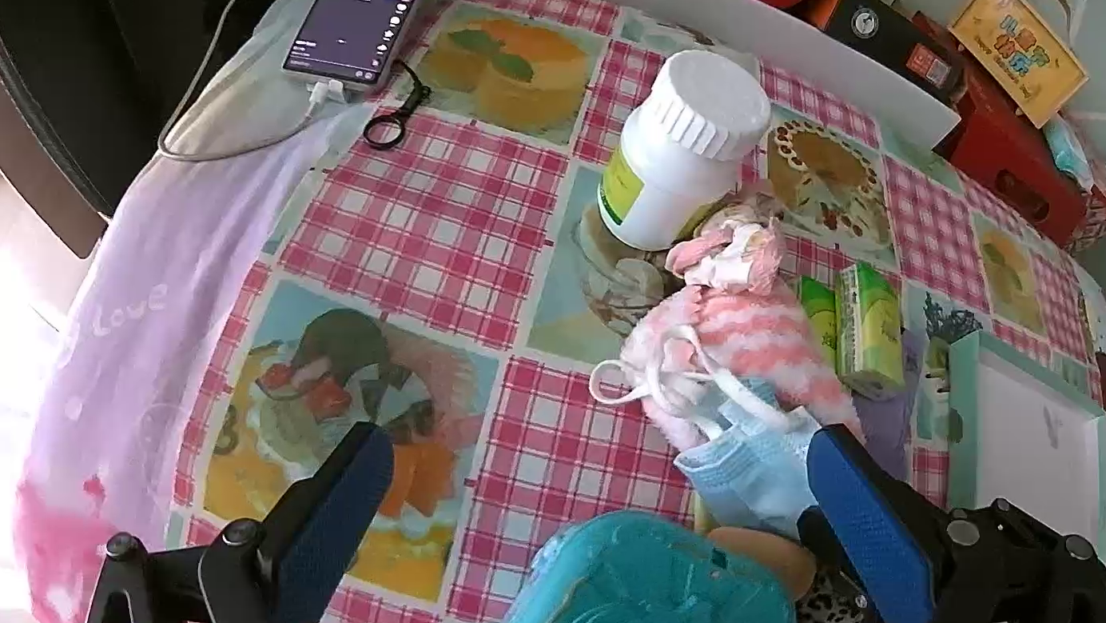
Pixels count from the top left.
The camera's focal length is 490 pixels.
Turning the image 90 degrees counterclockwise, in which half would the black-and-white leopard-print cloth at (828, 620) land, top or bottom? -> top
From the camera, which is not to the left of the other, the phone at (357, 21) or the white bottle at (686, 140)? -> the white bottle
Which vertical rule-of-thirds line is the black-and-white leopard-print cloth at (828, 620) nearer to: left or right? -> right
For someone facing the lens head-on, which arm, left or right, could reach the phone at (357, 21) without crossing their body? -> right
